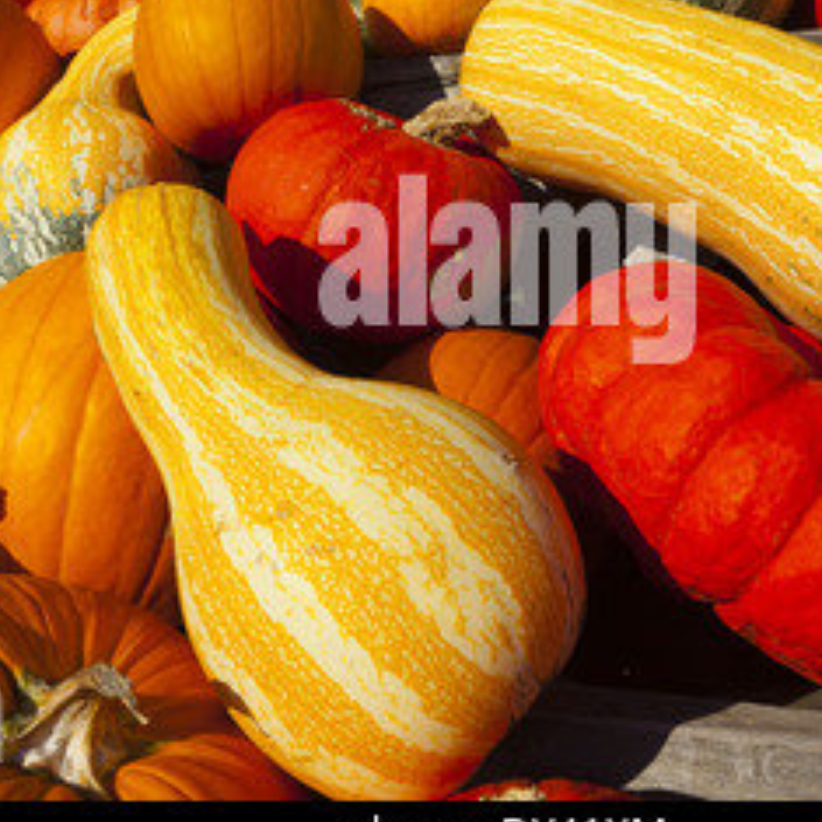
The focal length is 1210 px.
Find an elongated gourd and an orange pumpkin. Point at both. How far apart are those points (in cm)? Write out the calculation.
Elongated gourd: pixel (327, 522), depth ≈ 46.2 cm
Orange pumpkin: pixel (40, 445), depth ≈ 57.8 cm
Offset in the image plane ≈ 15.5 cm
Depth offset = 57.8 − 46.2 = 11.6 cm
Distance = √(offset in the image plane² + depth offset²) = √(15.5² + 11.6²) = 19.4 cm
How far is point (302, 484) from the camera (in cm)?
47.1
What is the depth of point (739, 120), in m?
0.63
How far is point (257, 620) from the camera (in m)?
0.46
